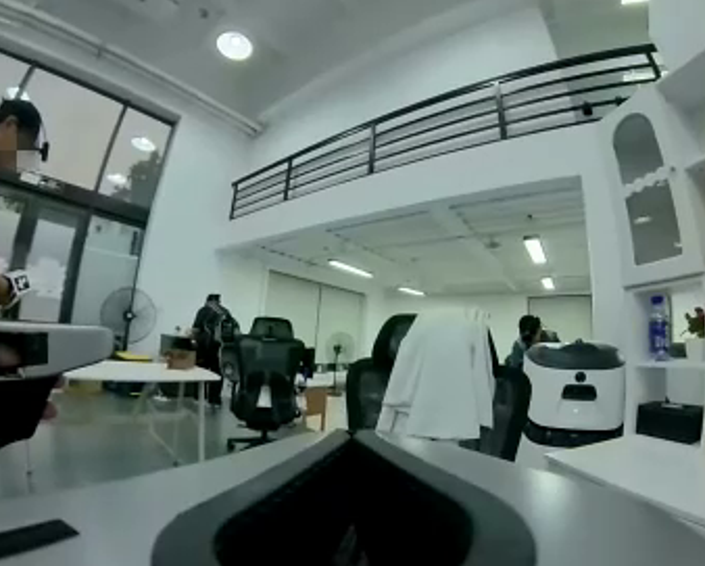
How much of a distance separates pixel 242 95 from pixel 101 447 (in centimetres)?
556.8

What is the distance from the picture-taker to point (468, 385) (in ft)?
2.413

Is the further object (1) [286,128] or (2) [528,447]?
(1) [286,128]

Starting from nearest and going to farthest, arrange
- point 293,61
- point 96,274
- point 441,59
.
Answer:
point 441,59 < point 96,274 < point 293,61

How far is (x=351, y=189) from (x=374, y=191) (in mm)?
321

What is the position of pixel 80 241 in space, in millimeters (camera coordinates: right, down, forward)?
(-3839, -564, 3632)

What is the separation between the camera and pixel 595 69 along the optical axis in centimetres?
219.4

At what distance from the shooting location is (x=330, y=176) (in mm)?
3995

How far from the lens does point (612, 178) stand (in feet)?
3.038

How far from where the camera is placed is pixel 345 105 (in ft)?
13.688

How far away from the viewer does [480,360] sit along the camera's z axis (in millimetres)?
765

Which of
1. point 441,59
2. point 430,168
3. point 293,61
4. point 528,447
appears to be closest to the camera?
point 528,447

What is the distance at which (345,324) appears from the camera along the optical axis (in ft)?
21.751

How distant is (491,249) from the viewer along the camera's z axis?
4.507m

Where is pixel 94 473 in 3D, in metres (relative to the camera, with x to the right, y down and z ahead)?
(-1.747, 1.296, 1.606)

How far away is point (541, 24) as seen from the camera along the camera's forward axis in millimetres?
2670

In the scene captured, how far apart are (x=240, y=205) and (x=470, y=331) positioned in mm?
5071

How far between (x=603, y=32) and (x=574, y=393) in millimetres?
4725

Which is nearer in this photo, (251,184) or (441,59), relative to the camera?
(441,59)

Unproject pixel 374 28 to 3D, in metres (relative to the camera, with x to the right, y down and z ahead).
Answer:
(0.298, -3.641, 3.746)

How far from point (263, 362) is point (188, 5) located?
508.1cm

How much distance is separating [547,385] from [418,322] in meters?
1.004
